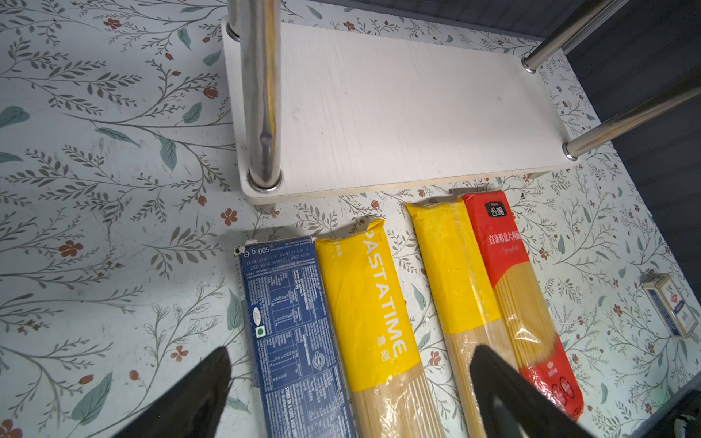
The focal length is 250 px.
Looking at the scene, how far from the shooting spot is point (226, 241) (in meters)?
0.26

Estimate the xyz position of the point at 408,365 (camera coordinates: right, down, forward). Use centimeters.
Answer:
(5.9, 13.9, 24.9)

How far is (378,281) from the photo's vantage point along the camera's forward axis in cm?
26.3

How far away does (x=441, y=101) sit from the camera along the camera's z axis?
0.33 metres

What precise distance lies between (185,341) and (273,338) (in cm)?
8.2

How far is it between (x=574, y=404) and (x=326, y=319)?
316 millimetres

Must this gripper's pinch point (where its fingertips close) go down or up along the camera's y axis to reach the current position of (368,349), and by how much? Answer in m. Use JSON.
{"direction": "down", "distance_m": 0.069}

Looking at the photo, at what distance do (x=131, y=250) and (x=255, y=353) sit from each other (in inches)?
5.80

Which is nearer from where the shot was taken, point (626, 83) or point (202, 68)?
point (202, 68)

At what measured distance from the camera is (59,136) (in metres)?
0.24

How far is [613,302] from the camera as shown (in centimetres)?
41.3

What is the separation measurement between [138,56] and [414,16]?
46.1 centimetres

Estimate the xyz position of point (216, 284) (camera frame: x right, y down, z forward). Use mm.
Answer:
(-131, 60, 241)

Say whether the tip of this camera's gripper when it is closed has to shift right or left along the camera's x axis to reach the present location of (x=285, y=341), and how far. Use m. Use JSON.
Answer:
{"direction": "left", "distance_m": 0.056}

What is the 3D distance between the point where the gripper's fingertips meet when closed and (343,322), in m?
0.16

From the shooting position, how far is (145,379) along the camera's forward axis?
0.20 meters

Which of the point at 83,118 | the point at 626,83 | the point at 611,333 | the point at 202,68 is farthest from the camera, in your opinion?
the point at 626,83

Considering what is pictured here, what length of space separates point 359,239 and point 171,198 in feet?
0.65

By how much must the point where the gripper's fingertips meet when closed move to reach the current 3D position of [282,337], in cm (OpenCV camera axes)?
(-5.8, 4.5, 12.1)

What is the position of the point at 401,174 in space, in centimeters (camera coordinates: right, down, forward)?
(5.6, -4.6, 27.1)

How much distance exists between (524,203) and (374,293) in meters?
0.33

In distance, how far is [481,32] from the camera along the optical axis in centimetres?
54.0

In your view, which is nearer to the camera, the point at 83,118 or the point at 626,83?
the point at 83,118

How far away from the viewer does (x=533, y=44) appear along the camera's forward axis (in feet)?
1.98

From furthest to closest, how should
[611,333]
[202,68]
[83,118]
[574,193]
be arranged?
[574,193] > [611,333] > [202,68] > [83,118]

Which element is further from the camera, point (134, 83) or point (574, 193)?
point (574, 193)

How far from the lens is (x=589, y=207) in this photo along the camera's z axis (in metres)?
0.47
